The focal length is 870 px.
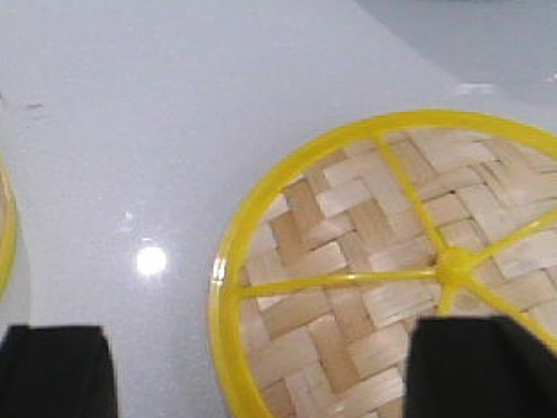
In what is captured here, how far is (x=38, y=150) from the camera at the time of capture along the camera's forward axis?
1.591 feet

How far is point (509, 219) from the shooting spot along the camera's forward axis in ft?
1.335

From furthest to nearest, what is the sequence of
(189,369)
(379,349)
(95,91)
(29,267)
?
(95,91), (29,267), (189,369), (379,349)

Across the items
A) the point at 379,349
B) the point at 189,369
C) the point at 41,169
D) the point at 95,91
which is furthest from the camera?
the point at 95,91

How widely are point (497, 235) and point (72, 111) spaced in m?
0.249

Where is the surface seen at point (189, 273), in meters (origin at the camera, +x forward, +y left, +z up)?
(0.438, 0.044, -0.032)

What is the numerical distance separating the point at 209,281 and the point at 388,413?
0.115 m

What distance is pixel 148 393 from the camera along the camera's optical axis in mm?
404

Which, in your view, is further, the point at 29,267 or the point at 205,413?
the point at 29,267

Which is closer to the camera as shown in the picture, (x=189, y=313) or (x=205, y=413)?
(x=205, y=413)

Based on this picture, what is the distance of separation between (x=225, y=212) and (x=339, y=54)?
12.8 cm

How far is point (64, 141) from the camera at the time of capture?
0.488m

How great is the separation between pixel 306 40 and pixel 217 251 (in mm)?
166

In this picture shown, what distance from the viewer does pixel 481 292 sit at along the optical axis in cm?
38.2

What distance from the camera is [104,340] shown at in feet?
0.351

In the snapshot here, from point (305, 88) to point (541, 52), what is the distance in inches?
5.44

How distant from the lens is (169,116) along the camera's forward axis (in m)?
0.495

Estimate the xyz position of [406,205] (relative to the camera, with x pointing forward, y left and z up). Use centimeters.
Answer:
(41.3, -6.0, 0.2)

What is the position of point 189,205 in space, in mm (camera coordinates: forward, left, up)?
(460, 47, 2)

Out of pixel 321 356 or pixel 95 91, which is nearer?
pixel 321 356

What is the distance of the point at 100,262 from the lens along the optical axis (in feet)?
1.455

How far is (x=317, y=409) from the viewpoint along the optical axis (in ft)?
1.216
